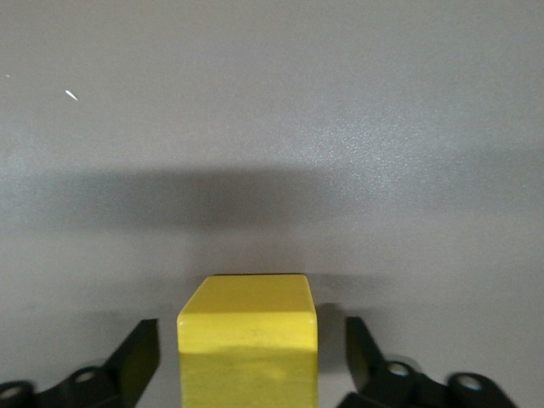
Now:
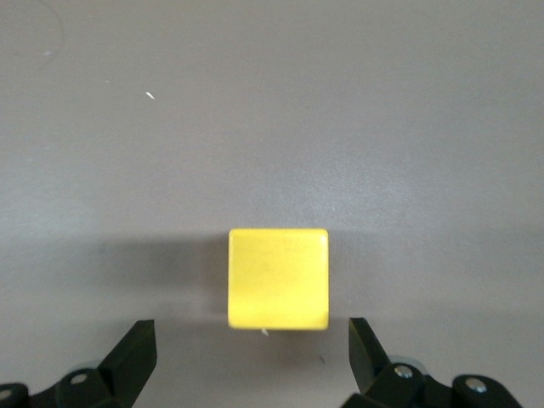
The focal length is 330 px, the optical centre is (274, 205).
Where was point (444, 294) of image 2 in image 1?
[469, 351]
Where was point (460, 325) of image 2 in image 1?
hidden
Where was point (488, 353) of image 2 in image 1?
out of view
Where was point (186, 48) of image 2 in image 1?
[118, 26]
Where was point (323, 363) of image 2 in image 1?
out of view
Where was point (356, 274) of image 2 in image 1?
hidden
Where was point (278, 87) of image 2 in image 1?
[251, 80]
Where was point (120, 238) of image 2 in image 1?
[56, 291]
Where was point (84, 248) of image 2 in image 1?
[12, 304]
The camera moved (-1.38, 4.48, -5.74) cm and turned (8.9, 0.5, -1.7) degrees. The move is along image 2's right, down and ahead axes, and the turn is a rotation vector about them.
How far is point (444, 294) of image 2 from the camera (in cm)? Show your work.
Same point in image 1: (469, 351)
Lens distortion: small
With the camera's turn undone = (469, 351) rotated by (-8.9, -0.5, 1.7) degrees = (477, 423)
Shift in y = 423 - 294 = 129 px
Pixels from centre = 423 - 205 = 218 px
Depth = (focal length * move down - pixels from centre * move ahead) / shift = (330 * 4.48 - 218 * (-5.74)) / 129 = (1478.4 - (-1251.32)) / 129 = 2729.72 / 129 = 21.2 cm
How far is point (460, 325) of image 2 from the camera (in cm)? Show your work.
Same point in image 1: hidden, so can't triangulate
Depth ≈ 20.8 cm
